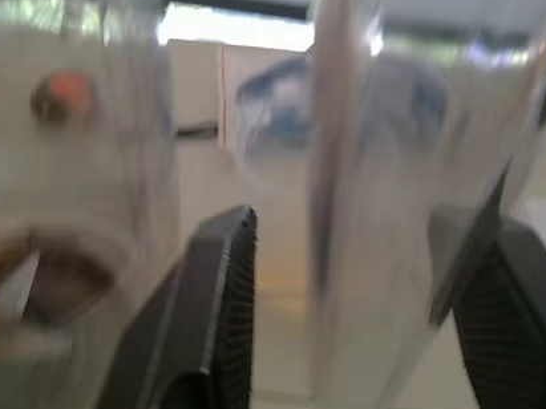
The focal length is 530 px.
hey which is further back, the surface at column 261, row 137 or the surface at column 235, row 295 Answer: Between the surface at column 261, row 137 and the surface at column 235, row 295, the more distant from the lens is the surface at column 261, row 137.
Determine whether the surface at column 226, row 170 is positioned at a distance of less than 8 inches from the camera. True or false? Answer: false
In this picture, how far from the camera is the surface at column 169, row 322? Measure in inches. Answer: Seen from the camera, the surface at column 169, row 322 lies at a depth of 2.6 inches.
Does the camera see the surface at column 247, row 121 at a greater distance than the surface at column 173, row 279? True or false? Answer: true
